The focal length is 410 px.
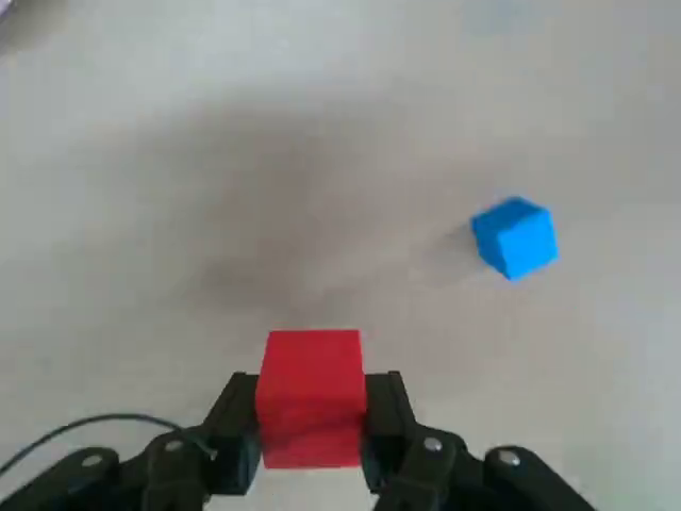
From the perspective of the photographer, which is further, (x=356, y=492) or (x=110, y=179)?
(x=356, y=492)

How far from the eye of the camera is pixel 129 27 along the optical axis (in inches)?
7.74

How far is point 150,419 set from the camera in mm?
283

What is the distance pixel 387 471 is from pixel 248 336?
17.9 cm

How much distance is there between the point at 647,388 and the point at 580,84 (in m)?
0.297

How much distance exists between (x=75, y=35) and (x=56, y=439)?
0.249 m

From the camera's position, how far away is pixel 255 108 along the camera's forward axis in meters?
0.222

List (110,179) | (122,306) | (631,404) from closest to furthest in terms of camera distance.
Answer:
1. (110,179)
2. (122,306)
3. (631,404)

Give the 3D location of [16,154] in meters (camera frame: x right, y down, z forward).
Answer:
(-0.166, -0.053, 0.208)

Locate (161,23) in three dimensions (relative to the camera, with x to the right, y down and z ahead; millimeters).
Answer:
(-89, -115, 199)

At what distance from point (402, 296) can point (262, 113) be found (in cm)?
15.0

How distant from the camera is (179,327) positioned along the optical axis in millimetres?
261

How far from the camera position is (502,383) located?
0.340 metres

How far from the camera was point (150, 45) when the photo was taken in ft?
0.660

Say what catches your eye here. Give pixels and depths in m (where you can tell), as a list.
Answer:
- blue magnetic block (516,237): 0.245 m
- red magnetic block (311,395)

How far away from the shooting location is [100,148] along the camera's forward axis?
214 millimetres

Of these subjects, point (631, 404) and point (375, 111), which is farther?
point (631, 404)

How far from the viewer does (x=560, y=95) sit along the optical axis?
255mm
